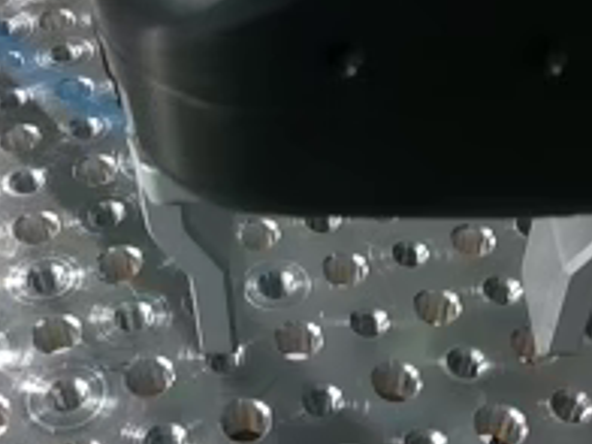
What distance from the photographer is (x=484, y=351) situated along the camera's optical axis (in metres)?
0.170

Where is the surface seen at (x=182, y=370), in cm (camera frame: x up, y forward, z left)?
(-2.7, 16.7, 2.1)

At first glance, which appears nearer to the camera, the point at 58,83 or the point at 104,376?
the point at 104,376

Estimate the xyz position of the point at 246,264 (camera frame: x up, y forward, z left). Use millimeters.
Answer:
(-9, 185, 10)

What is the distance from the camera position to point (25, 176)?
20.1 cm

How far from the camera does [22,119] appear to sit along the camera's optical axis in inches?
8.43

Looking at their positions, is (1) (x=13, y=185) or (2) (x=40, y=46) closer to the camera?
(1) (x=13, y=185)

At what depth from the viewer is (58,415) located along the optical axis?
0.160 metres

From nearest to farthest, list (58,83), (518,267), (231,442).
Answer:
(231,442)
(518,267)
(58,83)

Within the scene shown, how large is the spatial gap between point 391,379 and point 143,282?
0.052 metres

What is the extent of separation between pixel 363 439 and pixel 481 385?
25mm

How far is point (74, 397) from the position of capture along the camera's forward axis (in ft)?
0.534

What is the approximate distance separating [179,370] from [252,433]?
0.058 feet

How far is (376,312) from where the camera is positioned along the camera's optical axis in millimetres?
177

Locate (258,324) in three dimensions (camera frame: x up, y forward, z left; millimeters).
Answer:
(-20, 174, 7)

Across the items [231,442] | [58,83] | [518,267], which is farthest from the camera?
[58,83]

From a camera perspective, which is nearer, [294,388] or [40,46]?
[294,388]

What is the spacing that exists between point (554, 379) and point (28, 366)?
9.6 cm

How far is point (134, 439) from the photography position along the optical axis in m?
0.157

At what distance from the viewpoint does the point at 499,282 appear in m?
0.183

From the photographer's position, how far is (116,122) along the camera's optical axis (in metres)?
0.214

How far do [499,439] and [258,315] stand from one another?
51mm

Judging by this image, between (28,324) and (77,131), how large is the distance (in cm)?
5.6
